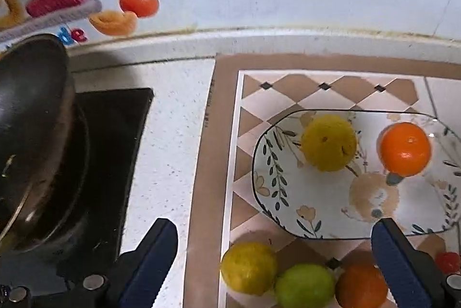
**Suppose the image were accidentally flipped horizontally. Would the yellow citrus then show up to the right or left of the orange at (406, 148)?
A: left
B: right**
B

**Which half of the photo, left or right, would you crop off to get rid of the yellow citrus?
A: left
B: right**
B

